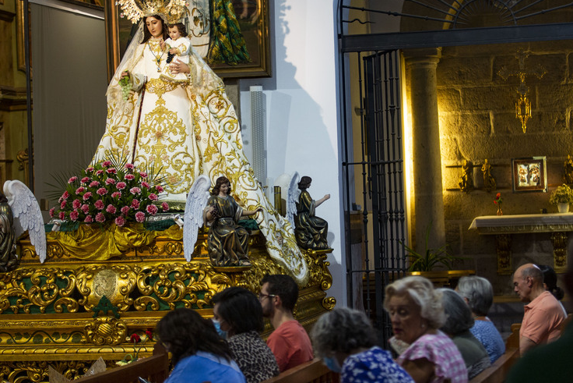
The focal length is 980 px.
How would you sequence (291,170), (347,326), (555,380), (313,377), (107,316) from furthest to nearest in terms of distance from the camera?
1. (291,170)
2. (107,316)
3. (313,377)
4. (347,326)
5. (555,380)

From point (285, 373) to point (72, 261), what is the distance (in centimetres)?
364

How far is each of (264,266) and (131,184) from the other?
124 centimetres

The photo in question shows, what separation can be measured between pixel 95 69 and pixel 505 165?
620cm

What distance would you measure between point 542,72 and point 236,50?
6067 millimetres

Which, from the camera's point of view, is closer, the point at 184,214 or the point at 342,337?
the point at 342,337

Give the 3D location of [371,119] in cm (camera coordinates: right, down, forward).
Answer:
(87, -73, 1005)

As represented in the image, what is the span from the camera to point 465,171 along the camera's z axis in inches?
564

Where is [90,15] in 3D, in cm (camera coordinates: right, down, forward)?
(-237, -213, 1184)

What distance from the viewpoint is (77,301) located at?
755 centimetres

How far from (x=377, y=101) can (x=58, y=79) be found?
3.90 metres

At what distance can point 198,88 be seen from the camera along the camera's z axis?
8.38 meters

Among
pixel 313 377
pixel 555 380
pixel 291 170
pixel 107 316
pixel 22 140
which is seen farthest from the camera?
pixel 22 140

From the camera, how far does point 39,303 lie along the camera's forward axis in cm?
758

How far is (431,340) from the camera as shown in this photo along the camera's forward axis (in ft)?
12.4

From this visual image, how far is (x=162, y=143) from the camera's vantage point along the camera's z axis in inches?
324

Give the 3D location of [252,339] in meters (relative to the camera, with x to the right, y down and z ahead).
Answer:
(-0.16, 0.72, 4.75)

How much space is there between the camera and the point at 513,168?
14276 millimetres

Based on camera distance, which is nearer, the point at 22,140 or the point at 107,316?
the point at 107,316

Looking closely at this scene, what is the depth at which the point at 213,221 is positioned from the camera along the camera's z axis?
7.30 metres

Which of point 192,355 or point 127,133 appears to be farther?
point 127,133

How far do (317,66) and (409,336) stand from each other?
6.21 meters

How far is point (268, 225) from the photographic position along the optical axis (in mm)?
8176
